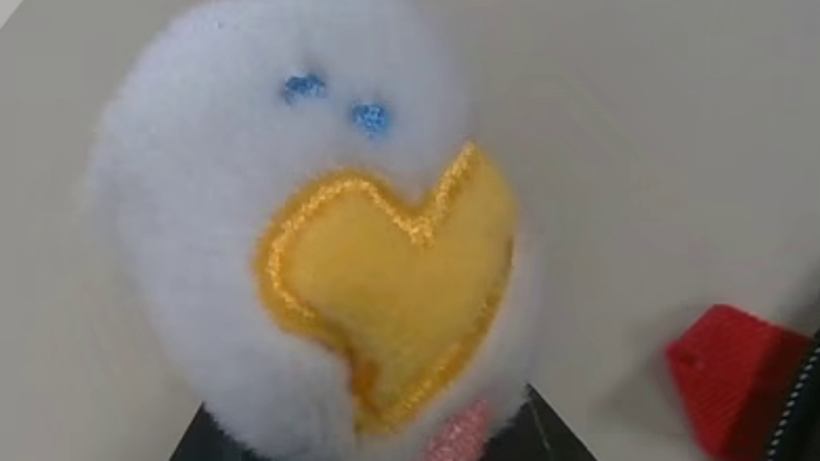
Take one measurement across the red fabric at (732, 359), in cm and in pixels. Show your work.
Physical size ≈ 2.6 cm
Edges: (698, 441), (751, 315)
Size in the image = √((751 − 698)² + (441 − 315)²) = 137 px
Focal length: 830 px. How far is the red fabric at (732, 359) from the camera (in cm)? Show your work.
Distance from the camera = focal length × physical size / size in the image = 830 × 2.6 / 137 = 15.8 cm
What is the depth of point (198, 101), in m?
0.071
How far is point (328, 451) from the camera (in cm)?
6.7
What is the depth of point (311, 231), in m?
0.066
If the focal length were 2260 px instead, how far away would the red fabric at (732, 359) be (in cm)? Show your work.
Distance from the camera = focal length × physical size / size in the image = 2260 × 2.6 / 137 = 42.9 cm
